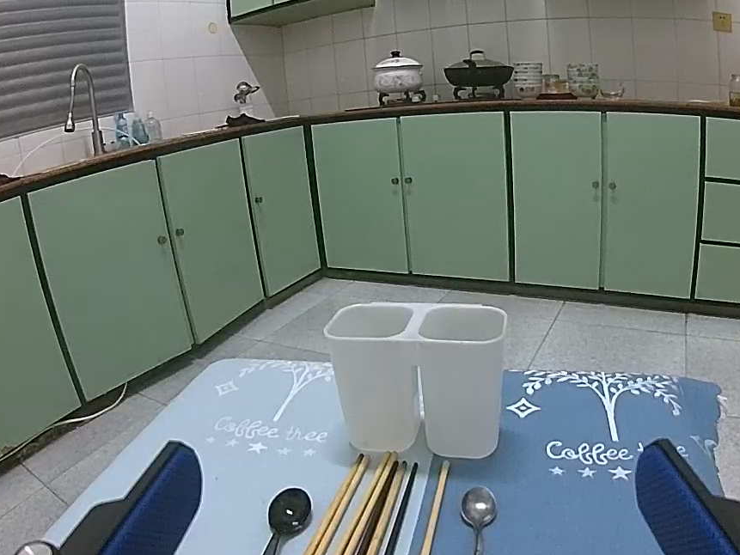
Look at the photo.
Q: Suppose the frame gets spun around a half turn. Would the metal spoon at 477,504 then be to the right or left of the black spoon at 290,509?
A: left
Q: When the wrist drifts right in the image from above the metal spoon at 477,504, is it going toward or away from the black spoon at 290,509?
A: away from
